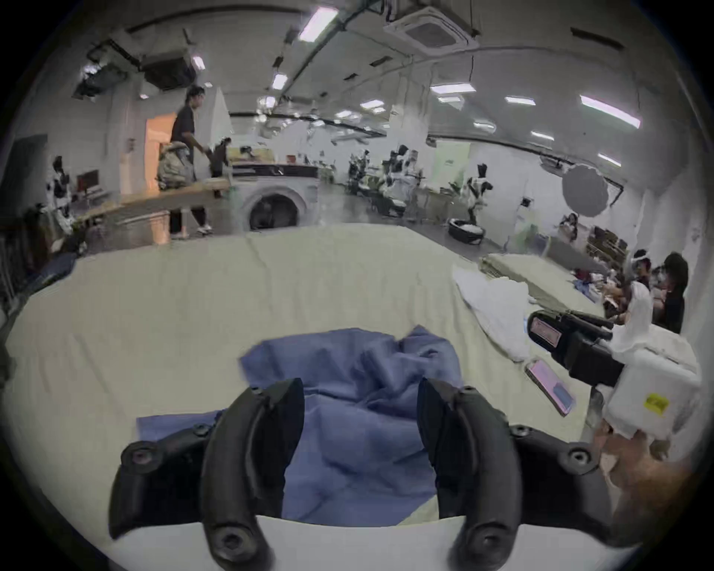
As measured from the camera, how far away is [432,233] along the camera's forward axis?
12.431 ft

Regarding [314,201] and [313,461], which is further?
[314,201]

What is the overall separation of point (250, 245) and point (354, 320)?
473mm

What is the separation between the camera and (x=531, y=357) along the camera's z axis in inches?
14.83

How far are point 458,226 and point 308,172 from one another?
3278mm

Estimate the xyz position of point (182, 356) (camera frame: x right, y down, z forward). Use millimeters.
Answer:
(-293, 119, 262)

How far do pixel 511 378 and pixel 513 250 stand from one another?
4748 millimetres

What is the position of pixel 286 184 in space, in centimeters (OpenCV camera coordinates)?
(-45.2, -64.3, 120.2)

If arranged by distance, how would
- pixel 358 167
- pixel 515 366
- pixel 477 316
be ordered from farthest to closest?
pixel 358 167, pixel 477 316, pixel 515 366

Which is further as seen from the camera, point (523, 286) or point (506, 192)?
point (506, 192)

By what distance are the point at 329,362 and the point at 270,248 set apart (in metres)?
0.50

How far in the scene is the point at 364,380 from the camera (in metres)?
0.27

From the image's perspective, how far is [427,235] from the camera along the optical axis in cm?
358.4

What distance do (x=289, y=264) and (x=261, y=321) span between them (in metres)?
0.24

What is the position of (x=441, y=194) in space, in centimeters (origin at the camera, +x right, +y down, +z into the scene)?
(190.8, -207.1, 425.3)

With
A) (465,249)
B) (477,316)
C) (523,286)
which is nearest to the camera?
(477,316)

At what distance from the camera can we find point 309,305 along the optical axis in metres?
0.45

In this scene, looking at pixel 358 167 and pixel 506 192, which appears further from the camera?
pixel 358 167

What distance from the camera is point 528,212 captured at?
344.2 centimetres

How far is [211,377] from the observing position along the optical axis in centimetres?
25.5

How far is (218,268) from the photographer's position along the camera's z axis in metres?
0.50

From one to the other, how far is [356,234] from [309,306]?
534mm

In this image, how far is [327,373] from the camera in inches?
11.20
